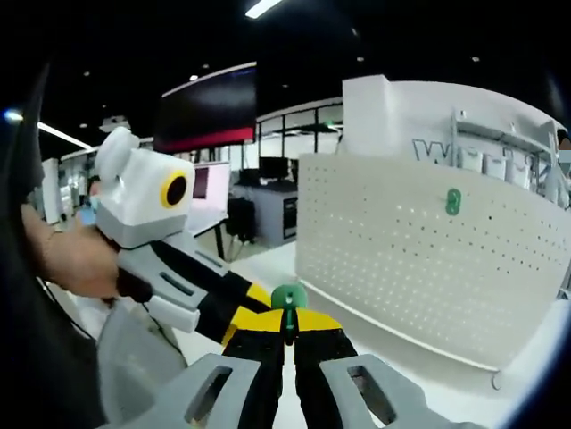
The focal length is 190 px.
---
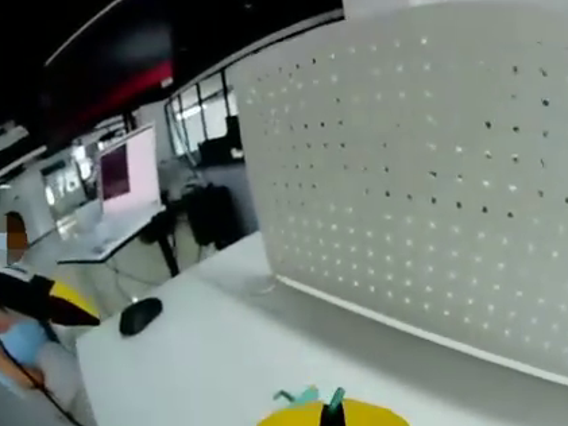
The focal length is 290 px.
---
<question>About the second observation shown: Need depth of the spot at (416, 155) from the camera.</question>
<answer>About 0.8 ft.</answer>
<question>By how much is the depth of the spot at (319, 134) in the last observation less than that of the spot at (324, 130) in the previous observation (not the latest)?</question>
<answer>10.8 ft.</answer>
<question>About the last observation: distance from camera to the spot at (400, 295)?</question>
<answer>About 1.0 ft.</answer>
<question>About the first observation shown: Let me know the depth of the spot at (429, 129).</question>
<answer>About 6.0 ft.</answer>
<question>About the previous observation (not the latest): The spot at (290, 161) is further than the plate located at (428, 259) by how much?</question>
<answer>About 12.5 ft.</answer>
